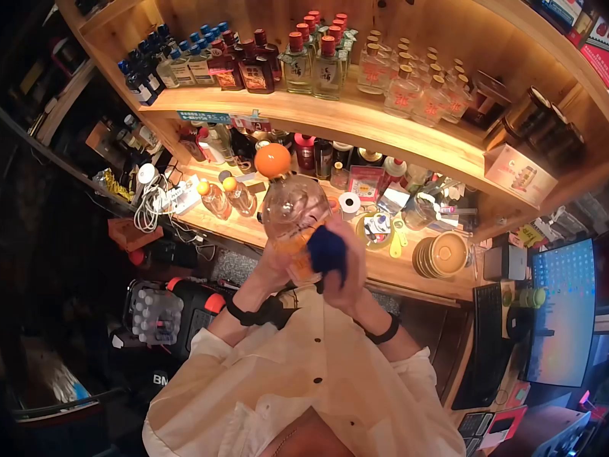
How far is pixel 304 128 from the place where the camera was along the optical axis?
469 millimetres

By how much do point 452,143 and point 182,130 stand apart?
0.893 m

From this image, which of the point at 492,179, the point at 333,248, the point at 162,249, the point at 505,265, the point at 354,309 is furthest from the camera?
the point at 162,249

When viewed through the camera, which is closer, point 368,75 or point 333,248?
point 333,248

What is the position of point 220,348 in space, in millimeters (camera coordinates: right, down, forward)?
(-157, 223, 372)

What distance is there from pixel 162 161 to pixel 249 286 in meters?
0.845

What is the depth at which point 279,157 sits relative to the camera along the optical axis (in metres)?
0.273

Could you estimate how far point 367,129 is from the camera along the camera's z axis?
43.9 cm

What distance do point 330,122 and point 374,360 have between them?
1.505ft

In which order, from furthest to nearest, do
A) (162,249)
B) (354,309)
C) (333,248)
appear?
(162,249), (354,309), (333,248)

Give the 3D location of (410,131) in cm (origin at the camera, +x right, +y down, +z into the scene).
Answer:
(22.7, -20.9, 43.3)

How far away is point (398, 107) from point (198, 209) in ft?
2.456

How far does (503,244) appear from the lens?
1.987 ft

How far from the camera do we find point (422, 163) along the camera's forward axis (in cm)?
44.0

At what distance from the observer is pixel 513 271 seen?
56.3cm

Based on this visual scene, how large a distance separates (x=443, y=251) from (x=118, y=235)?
1535mm

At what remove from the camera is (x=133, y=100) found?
0.487 meters

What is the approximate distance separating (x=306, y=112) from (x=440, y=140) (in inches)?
12.05

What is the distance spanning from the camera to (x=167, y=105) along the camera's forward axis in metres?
0.515

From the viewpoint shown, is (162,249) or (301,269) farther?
(162,249)

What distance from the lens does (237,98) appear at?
49.3cm

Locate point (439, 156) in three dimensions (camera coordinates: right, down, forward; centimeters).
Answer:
(28.4, -15.3, 41.6)
